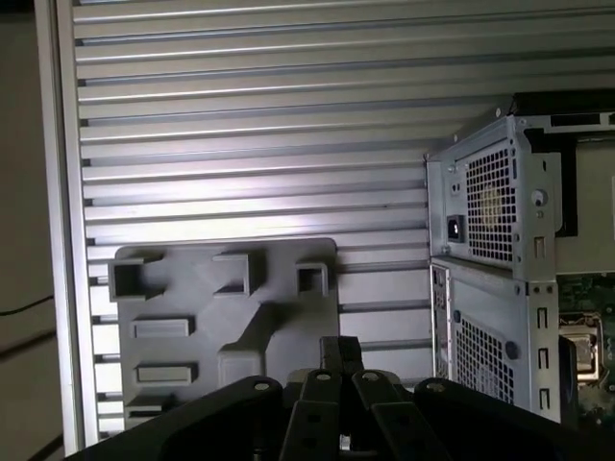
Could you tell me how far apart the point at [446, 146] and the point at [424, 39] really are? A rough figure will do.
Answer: roughly 0.13 m
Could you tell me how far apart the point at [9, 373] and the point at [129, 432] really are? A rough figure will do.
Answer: roughly 1.52 m
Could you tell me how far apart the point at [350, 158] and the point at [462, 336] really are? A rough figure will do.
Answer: roughly 0.19 m
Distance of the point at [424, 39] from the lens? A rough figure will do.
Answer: roughly 0.36 m
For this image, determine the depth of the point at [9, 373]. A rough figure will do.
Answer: roughly 1.22 m
